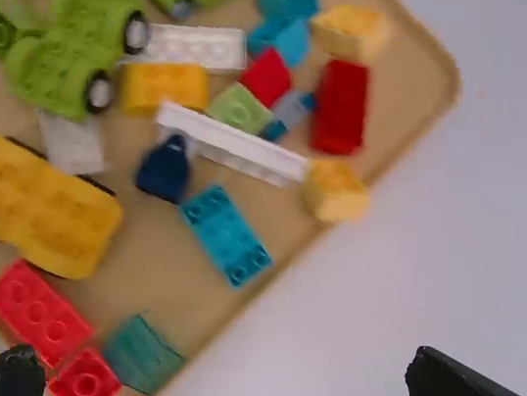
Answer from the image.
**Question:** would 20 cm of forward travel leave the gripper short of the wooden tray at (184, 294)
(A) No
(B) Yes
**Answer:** A

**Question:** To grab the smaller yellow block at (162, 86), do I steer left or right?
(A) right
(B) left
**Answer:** B

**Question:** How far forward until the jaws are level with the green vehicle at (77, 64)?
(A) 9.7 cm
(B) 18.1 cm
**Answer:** B

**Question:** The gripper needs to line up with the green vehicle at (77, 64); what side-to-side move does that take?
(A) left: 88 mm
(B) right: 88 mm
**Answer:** A

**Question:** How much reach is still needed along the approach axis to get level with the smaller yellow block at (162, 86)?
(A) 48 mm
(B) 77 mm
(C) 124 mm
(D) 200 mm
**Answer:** D

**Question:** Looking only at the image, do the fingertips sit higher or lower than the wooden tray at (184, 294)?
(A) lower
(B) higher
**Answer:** A

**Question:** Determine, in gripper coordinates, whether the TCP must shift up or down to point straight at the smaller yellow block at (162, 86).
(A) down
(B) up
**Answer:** B

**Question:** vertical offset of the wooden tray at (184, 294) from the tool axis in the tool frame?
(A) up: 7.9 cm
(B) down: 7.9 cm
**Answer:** B

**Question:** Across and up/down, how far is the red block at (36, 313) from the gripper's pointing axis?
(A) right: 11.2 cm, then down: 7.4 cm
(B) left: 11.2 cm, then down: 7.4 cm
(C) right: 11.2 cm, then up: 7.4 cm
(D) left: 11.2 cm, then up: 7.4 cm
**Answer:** B

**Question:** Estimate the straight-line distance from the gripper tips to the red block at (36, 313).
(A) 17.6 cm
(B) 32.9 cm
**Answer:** A

